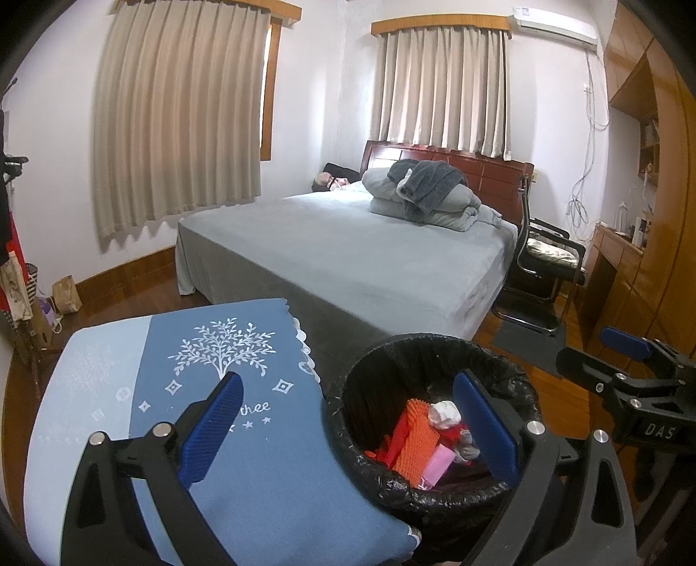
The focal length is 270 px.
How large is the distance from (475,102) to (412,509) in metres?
2.735

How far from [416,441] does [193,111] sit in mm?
2424

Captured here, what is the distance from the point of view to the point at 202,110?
4.981 ft

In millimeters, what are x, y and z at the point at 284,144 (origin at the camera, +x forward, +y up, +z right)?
(2415, 1593, -663)

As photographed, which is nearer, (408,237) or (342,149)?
(408,237)

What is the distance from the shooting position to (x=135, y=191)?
4.589 ft

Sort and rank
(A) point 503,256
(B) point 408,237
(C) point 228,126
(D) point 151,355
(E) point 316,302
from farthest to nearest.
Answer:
(C) point 228,126
(A) point 503,256
(B) point 408,237
(E) point 316,302
(D) point 151,355

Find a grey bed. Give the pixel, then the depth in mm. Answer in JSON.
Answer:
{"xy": [348, 253], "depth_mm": 1016}

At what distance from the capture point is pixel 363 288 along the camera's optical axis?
0.774 m

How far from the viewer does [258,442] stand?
29.9cm

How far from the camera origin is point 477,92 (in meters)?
1.668

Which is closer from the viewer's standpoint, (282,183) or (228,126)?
(228,126)

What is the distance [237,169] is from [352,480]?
2442 mm

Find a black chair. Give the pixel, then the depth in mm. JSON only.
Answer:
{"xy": [544, 261], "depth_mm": 1259}

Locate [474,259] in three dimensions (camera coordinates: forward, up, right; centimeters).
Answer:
(107.2, 16.5, 55.8)

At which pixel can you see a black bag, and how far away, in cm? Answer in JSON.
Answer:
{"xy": [361, 392], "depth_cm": 41.5}

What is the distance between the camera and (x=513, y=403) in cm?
35.5

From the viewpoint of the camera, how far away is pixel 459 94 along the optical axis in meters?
1.802

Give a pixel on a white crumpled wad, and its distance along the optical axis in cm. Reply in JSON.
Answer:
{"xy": [445, 412], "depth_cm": 41.1}

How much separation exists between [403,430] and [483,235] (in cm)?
142.2

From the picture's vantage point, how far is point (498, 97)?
158.8 cm
